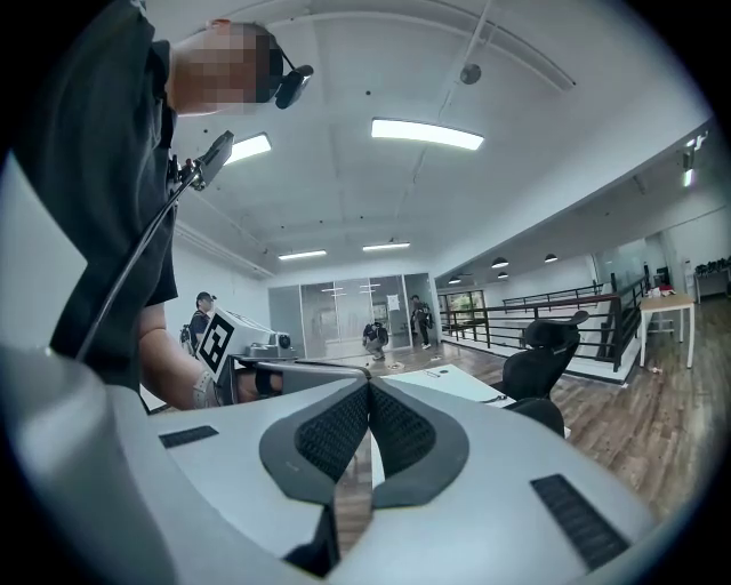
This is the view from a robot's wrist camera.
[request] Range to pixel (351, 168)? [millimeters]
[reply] 2656 millimeters.
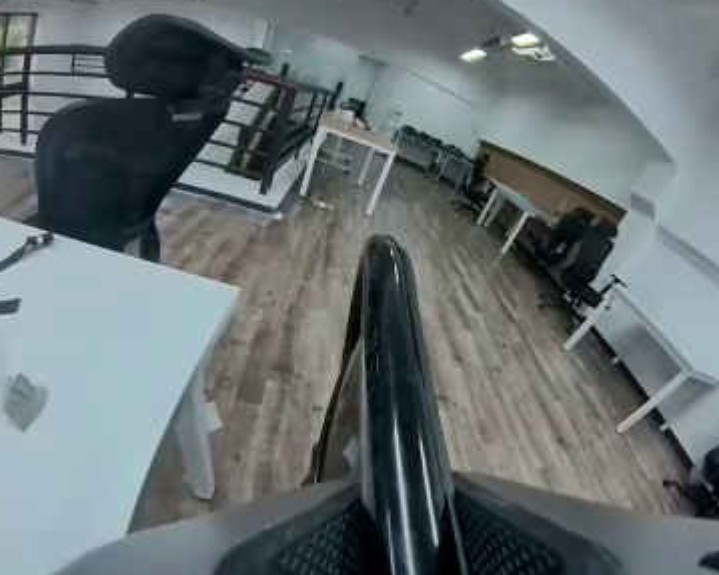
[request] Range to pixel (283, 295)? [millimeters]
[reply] 1692 millimeters.
